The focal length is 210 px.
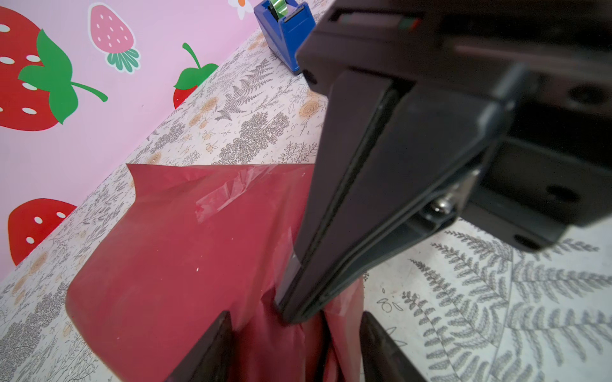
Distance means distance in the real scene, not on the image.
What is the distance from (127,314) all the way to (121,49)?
1.681 feet

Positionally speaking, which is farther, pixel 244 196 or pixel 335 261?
pixel 244 196

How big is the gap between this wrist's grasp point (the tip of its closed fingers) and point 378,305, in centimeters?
7.8

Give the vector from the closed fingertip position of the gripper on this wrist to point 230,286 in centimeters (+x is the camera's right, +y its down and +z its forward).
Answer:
(-3.2, -1.1, 1.2)

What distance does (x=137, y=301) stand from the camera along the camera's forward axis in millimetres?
128

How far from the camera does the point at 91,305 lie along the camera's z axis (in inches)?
5.57

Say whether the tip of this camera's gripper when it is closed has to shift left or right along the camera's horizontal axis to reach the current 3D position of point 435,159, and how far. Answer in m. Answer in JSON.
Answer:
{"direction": "right", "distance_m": 0.033}

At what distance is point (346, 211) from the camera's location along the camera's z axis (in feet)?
0.208

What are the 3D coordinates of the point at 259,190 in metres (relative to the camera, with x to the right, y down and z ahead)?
(-0.023, -0.006, 0.128)

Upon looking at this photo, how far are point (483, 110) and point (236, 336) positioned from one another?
0.105 meters

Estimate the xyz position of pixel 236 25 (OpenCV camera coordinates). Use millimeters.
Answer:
(-150, -404, 529)

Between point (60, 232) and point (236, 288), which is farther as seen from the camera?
point (60, 232)

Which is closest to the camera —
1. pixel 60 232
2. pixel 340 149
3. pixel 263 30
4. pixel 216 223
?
pixel 340 149

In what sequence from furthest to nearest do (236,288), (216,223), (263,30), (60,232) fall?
(60,232) > (263,30) > (216,223) > (236,288)

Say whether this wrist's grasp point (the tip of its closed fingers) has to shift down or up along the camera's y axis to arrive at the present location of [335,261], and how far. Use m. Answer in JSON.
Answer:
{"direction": "up", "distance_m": 0.033}

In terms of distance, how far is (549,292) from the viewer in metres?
0.117

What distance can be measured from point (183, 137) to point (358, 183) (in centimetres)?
41.9

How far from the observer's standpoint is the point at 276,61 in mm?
395

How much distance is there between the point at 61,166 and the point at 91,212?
127 mm

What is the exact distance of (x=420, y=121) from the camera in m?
0.052

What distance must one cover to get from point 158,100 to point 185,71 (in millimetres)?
87

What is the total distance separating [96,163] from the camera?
0.461 m

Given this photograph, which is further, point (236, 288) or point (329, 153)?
point (236, 288)

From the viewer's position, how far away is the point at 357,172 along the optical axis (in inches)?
2.50

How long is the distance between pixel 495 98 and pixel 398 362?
7.0cm

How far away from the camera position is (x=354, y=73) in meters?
0.065

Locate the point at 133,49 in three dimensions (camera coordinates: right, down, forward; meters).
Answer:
(-0.330, -0.285, 0.430)
